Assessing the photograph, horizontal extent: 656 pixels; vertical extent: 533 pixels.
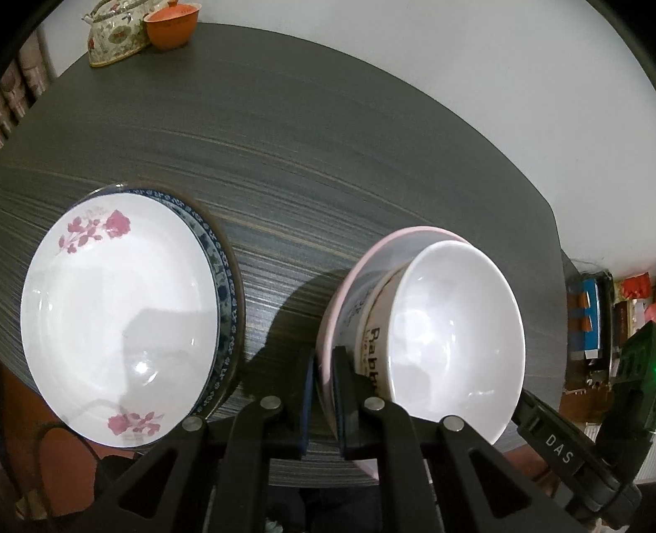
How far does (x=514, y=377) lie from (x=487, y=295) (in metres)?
0.060

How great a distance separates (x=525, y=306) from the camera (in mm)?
314

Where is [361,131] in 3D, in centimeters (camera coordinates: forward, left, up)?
(27.6, -4.0, 16.2)

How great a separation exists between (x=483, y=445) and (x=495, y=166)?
0.494 meters

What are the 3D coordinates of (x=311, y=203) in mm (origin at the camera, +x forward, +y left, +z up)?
(228, 15, 57)

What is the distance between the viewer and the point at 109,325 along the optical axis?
0.131 meters

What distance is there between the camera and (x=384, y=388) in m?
0.087

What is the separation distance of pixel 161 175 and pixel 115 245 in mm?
83

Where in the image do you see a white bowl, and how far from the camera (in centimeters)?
[453, 338], 15.5 centimeters

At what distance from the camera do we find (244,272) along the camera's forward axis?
19.3 cm

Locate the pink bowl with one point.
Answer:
[372,263]

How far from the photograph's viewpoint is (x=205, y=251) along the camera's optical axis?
156 millimetres

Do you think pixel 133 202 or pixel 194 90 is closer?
pixel 133 202

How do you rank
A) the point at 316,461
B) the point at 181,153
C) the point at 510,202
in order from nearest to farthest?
the point at 316,461, the point at 181,153, the point at 510,202

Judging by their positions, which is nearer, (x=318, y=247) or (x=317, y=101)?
(x=318, y=247)

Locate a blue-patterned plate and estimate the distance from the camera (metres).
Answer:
(226, 287), 0.158 metres

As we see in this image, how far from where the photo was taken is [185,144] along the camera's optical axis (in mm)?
202

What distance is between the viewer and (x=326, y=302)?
21.0cm

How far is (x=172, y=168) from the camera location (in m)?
0.192

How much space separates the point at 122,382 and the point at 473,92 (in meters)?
0.615
